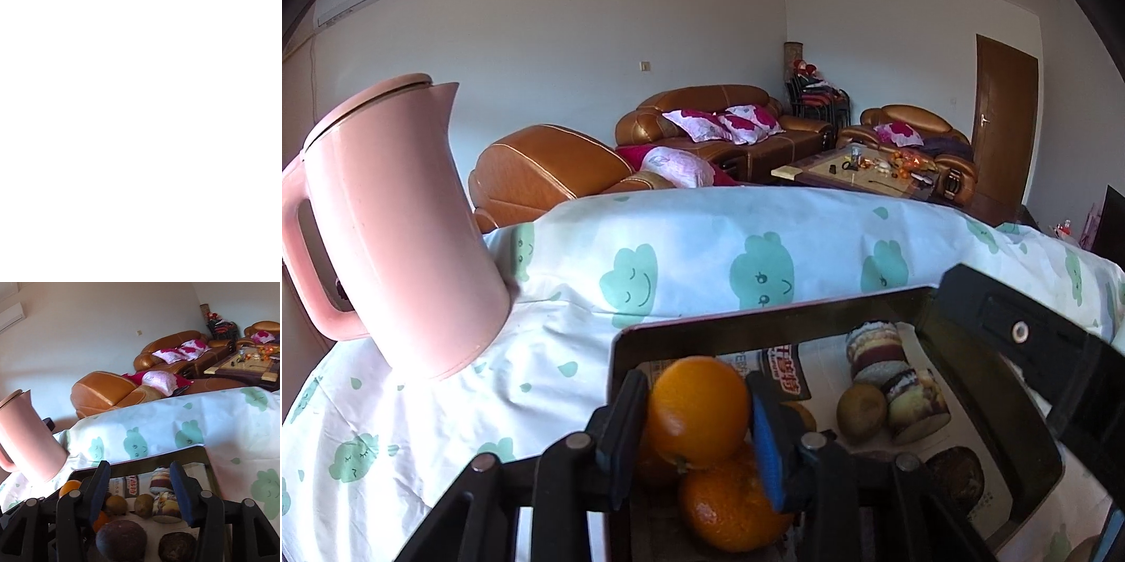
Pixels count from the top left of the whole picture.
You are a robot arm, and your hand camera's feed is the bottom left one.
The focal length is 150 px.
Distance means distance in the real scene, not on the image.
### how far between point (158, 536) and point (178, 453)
4 inches

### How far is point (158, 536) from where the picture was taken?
5 inches

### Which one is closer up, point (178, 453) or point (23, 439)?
point (178, 453)

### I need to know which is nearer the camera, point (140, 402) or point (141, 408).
point (141, 408)

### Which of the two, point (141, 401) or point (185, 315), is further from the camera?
point (185, 315)

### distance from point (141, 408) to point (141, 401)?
29 inches

